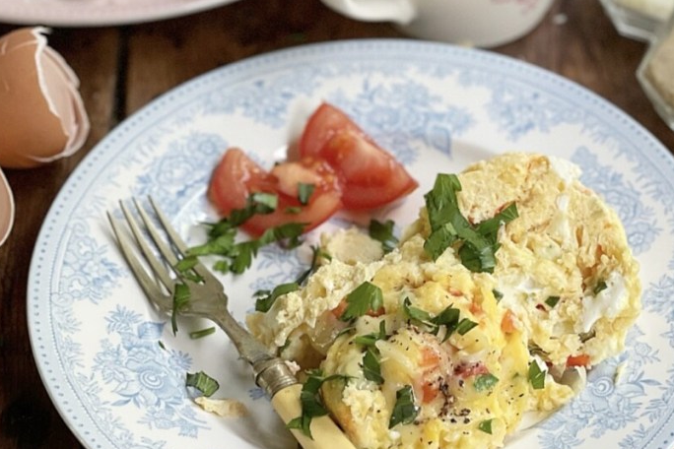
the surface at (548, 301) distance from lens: 62.9 centimeters
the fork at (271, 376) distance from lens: 61.4 centimeters
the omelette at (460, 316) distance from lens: 60.5 centimeters
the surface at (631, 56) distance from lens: 76.9 centimeters
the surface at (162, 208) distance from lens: 67.9 centimeters
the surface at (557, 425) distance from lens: 61.2 centimeters
